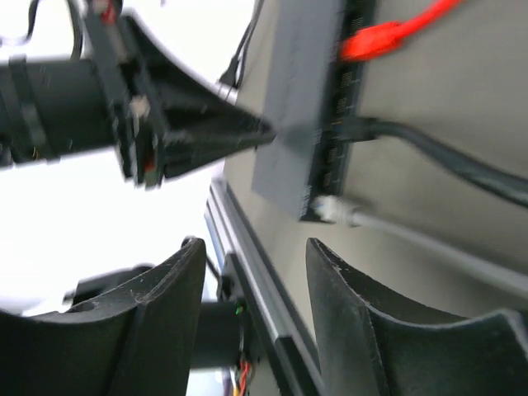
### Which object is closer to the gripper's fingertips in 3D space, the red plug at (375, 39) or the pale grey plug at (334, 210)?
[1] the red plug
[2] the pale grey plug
2

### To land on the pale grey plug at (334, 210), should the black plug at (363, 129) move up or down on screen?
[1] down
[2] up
1

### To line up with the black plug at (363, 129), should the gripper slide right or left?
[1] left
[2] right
2

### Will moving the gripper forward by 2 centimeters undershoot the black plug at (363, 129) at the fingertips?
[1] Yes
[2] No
1

